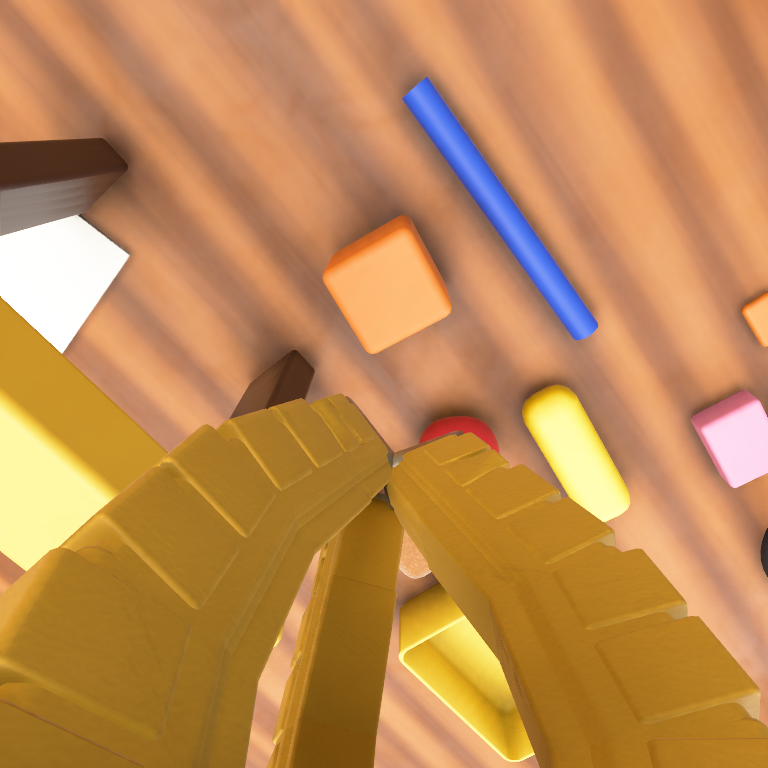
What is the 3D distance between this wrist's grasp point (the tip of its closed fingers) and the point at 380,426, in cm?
24.1

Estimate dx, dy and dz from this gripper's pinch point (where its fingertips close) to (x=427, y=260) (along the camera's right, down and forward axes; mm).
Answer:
(22, -82, 153)

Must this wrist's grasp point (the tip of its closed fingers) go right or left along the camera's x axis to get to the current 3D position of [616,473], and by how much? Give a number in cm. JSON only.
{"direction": "right", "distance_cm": 14.3}

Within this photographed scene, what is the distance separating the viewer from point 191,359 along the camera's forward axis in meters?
0.360

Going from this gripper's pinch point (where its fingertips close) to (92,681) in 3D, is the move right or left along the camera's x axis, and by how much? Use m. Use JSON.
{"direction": "left", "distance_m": 0.022}

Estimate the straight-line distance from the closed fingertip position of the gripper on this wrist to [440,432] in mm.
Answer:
210

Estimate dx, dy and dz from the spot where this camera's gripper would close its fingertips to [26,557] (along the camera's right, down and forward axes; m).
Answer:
(-0.106, 0.030, 0.042)

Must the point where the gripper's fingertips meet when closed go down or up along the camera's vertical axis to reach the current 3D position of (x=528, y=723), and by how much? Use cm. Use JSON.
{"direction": "down", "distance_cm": 2.2}

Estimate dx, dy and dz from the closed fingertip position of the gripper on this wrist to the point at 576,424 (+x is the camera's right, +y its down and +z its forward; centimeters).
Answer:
(11.2, 0.2, 20.9)

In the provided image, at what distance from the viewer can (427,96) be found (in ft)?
0.934

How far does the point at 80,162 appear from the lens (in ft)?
0.891

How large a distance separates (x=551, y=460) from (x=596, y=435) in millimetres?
30

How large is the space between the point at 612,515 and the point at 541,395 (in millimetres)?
92

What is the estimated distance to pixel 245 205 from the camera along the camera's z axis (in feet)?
1.058

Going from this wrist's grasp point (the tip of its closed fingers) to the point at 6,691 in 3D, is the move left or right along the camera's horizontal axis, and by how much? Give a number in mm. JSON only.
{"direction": "left", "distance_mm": 27}

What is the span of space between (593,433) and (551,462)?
3.0 cm

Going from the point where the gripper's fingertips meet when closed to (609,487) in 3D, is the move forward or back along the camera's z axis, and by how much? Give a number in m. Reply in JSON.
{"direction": "forward", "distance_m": 0.225}

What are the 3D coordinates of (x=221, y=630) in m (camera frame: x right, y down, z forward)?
(-0.017, 0.025, 0.060)

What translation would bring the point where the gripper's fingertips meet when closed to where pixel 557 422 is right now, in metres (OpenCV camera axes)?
(0.101, 0.000, 0.208)

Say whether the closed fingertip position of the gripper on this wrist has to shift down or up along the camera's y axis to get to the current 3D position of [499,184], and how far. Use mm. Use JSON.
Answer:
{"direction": "up", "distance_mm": 124}
